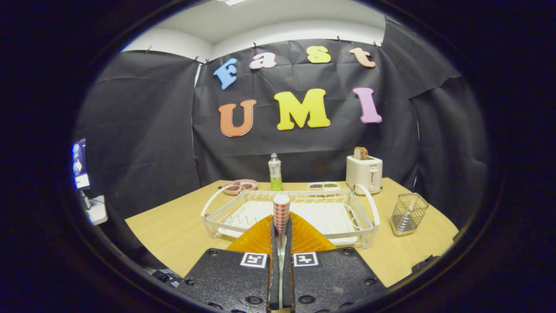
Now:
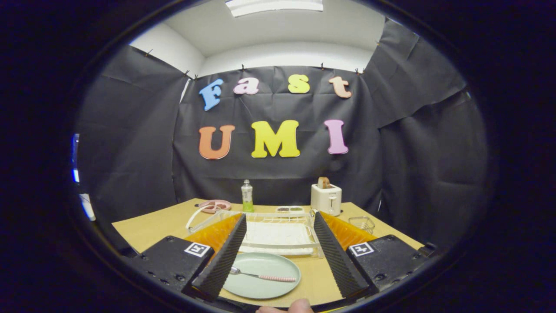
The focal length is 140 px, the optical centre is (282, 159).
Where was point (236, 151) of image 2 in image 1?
[259, 125]
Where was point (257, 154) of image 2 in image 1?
[284, 126]
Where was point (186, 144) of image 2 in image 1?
[206, 125]
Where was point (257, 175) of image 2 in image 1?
[285, 149]
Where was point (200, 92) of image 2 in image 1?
[215, 73]
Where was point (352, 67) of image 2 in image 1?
[368, 40]
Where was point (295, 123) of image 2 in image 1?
[322, 91]
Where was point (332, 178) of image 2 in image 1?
[369, 149]
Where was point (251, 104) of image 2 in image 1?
[270, 76]
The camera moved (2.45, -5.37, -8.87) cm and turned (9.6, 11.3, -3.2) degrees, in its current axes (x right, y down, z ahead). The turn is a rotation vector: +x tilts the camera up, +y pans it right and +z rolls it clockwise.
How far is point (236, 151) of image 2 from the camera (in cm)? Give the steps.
Same point in image 1: (259, 125)
Lens distortion: too large to triangulate
Depth by eye ≈ 101.1 cm
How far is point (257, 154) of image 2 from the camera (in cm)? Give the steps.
Same point in image 1: (284, 126)
Lens distortion: too large to triangulate
Depth by eye ≈ 102.5 cm
